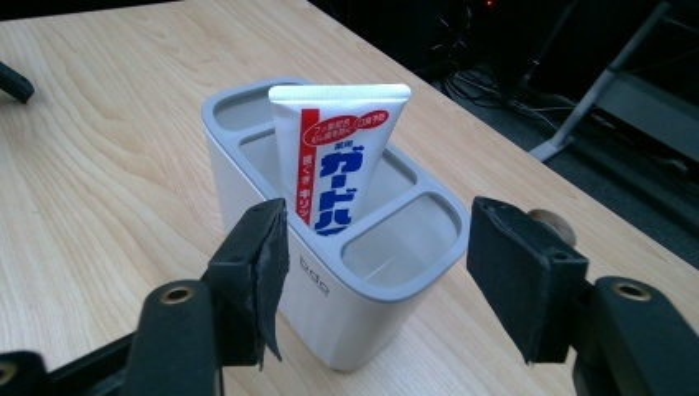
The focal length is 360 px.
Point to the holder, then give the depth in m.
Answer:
(330,304), 0.161 m

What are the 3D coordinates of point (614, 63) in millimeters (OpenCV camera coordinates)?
(988, -500, 1325)

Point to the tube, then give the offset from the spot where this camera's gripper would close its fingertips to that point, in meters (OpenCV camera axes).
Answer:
(338, 155), offset (-0.013, -0.026, 0.054)

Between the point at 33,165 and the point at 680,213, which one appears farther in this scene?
the point at 680,213

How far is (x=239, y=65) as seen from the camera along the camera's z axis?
1.404 feet

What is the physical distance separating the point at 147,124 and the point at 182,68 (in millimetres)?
103

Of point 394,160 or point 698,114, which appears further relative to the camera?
point 698,114

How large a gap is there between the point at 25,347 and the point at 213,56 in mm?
341

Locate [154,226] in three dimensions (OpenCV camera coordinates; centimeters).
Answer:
(-14.6, 2.2, 26.8)

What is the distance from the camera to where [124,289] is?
0.234 m

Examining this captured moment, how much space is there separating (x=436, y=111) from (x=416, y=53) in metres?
1.317

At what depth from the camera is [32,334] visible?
20.8 centimetres

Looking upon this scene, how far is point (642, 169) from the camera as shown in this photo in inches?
67.60

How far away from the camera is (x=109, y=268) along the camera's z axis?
242 mm

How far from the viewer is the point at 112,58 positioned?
0.393 metres

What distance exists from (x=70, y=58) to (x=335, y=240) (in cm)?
40.6

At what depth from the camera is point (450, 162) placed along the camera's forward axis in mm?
382

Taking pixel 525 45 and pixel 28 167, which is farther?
pixel 525 45

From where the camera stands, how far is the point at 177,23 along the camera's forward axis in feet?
1.524
